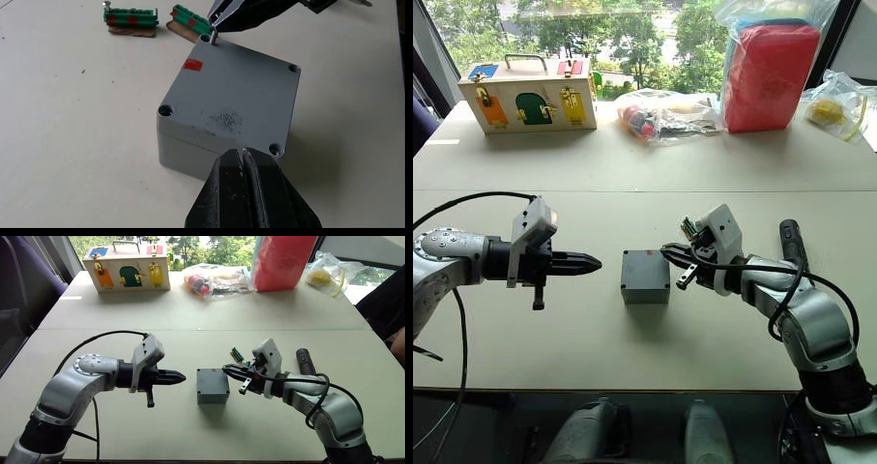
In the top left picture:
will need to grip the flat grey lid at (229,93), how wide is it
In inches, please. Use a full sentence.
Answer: The real-world width of the flat grey lid at (229,93) is close to 2.8 in.
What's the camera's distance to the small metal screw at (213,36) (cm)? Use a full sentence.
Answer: The small metal screw at (213,36) sits 18.1 cm from the camera.
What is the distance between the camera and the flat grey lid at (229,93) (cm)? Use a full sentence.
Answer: From where the picture was taken, the flat grey lid at (229,93) is about 16.5 cm away.
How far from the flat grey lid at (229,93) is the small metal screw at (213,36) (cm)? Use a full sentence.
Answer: Taking depth into account, the small metal screw at (213,36) and the flat grey lid at (229,93) are 4.4 cm apart.
